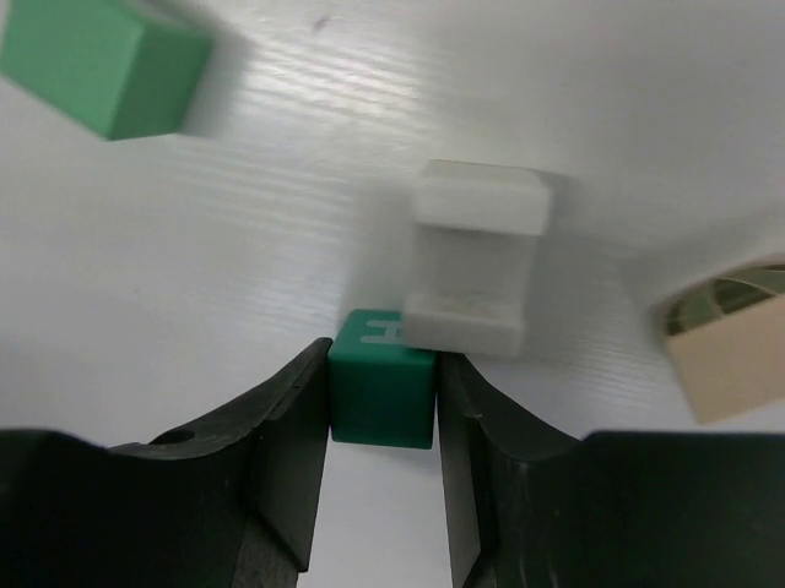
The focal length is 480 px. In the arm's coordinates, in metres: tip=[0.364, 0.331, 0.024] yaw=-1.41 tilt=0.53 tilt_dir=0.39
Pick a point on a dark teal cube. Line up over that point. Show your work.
Dark teal cube: at (383, 396)
Spot straight below the gripper: (384, 352)
Gap right in the picture ~ 0.004 m
Gap up in the picture ~ -0.002 m
Picture right, in the arm's axes = (cos(yaw), sin(yaw)) = (cos(-1.41), sin(-1.41)) = (0.160, -0.987)
Picture up, in the arm's axes = (-sin(yaw), cos(yaw)) = (0.987, 0.160)
Move = gap right * picture right + gap up * picture up = 0.004 * (0.160, -0.987) + (-0.002) * (0.987, 0.160) = (-0.001, -0.004) m
Goal = tip + move = (0.364, 0.331) + (-0.001, -0.004) = (0.363, 0.327) m
Distance to move = sqrt((-0.001)**2 + (-0.004)**2) = 0.004 m
Lined up already (within 0.02 m)? 0.004 < 0.02, so yes
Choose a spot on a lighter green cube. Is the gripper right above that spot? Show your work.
Lighter green cube: at (106, 60)
Spot straight below the gripper: (384, 352)
Gap right in the picture ~ -0.057 m
Gap up in the picture ~ 0.081 m
Picture right, in the arm's axes = (cos(yaw), sin(yaw)) = (cos(-1.41), sin(-1.41)) = (0.160, -0.987)
Picture up, in the arm's axes = (-sin(yaw), cos(yaw)) = (0.987, 0.160)
Move = gap right * picture right + gap up * picture up = -0.057 * (0.160, -0.987) + 0.081 * (0.987, 0.160) = (0.071, 0.069) m
Goal = tip + move = (0.364, 0.331) + (0.071, 0.069) = (0.435, 0.400) m
Distance to move = sqrt(0.071**2 + 0.069**2) = 0.099 m
Lined up (within 0.02 m)? 0.099 >= 0.02, so no
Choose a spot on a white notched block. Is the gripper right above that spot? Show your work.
White notched block: at (472, 263)
Spot straight below the gripper: (384, 352)
Gap right in the picture ~ 0.026 m
Gap up in the picture ~ 0.032 m
Picture right, in the arm's axes = (cos(yaw), sin(yaw)) = (cos(-1.41), sin(-1.41)) = (0.160, -0.987)
Picture up, in the arm's axes = (-sin(yaw), cos(yaw)) = (0.987, 0.160)
Move = gap right * picture right + gap up * picture up = 0.026 * (0.160, -0.987) + 0.032 * (0.987, 0.160) = (0.036, -0.021) m
Goal = tip + move = (0.364, 0.331) + (0.036, -0.021) = (0.400, 0.310) m
Distance to move = sqrt(0.036**2 + (-0.021)**2) = 0.042 m
Lined up (within 0.02 m)? 0.042 >= 0.02, so no
